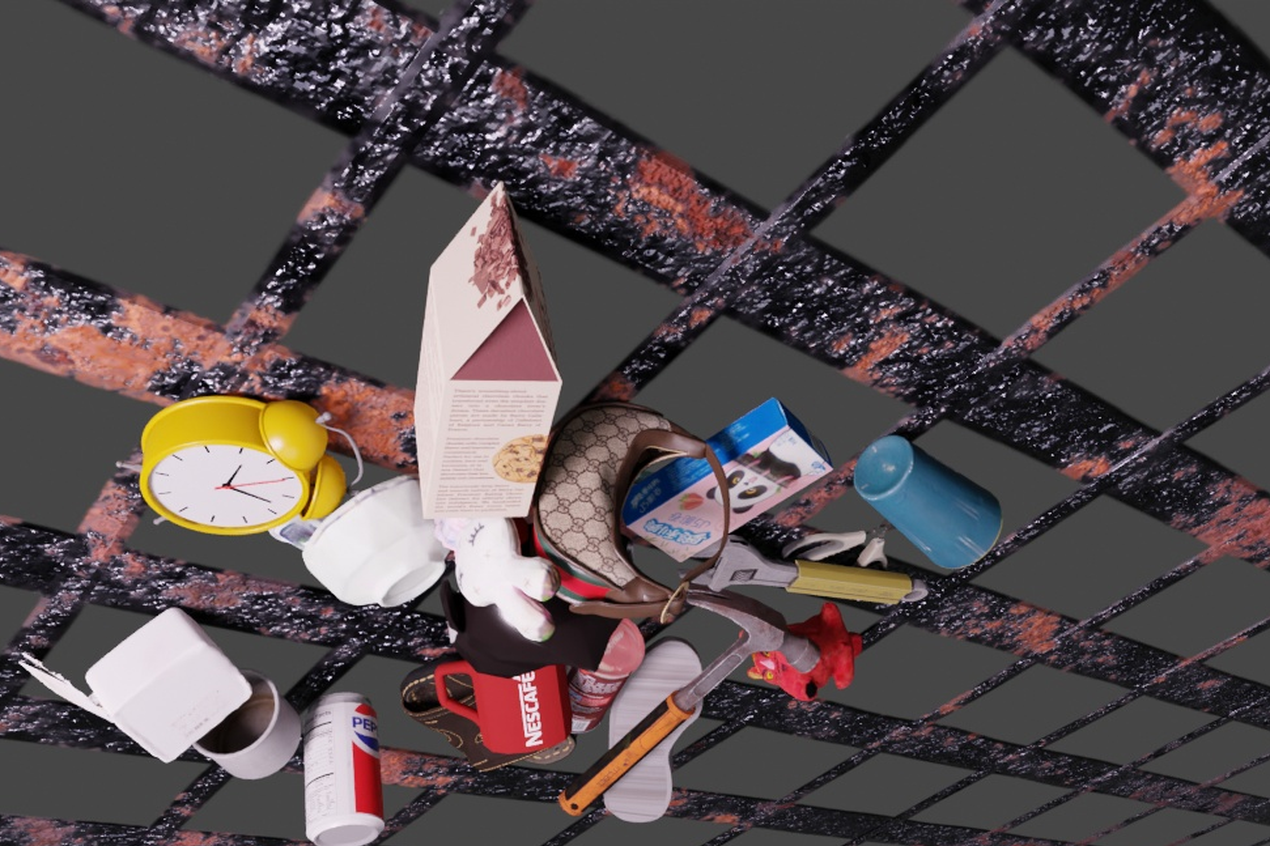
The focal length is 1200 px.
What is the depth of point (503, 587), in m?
0.811
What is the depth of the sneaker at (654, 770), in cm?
124.8
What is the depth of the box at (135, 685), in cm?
100.7
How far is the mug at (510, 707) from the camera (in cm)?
108.0
